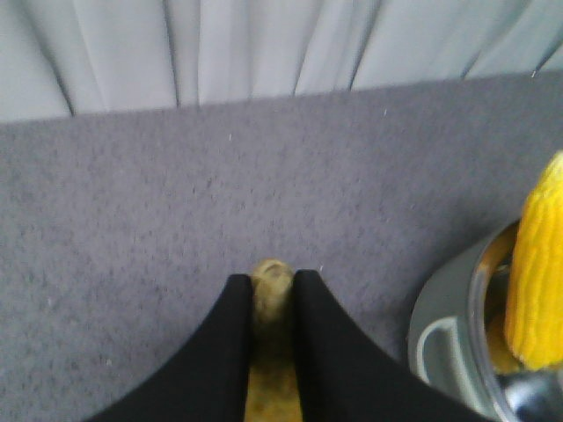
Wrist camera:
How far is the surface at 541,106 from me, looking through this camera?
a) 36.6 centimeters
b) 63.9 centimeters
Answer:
b)
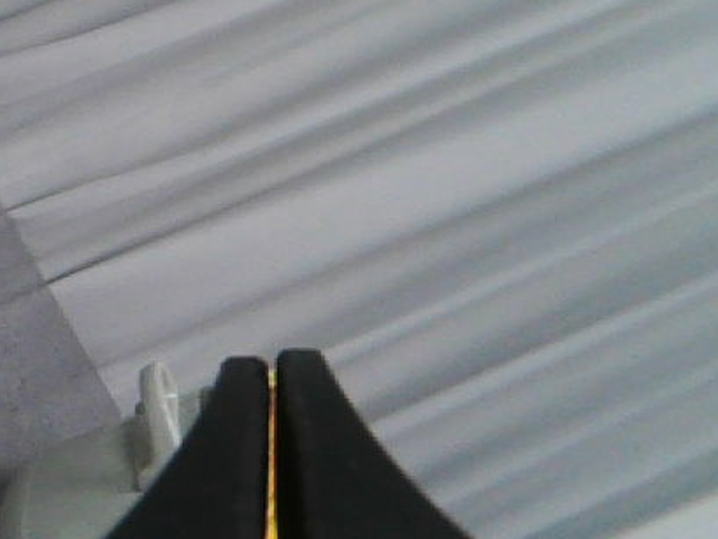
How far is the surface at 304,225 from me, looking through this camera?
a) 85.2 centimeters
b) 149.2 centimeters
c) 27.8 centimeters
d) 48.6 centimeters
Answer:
a)
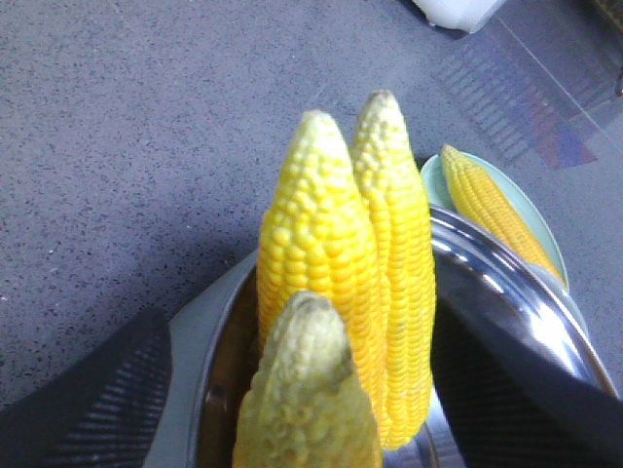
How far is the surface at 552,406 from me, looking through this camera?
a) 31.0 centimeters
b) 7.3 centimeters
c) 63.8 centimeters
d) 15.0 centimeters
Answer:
b)
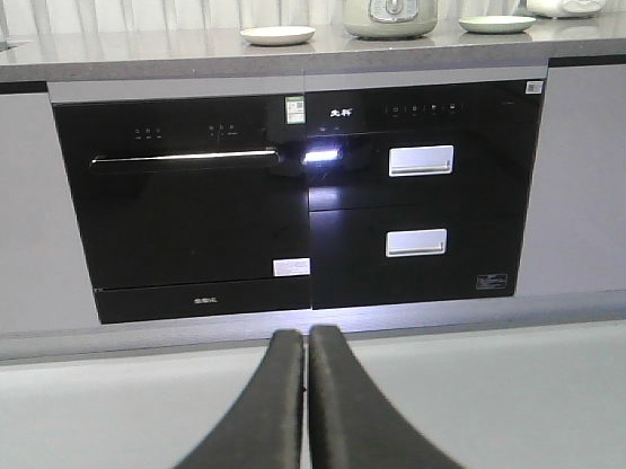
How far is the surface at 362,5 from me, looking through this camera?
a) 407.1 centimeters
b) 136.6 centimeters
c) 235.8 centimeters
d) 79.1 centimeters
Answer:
b)
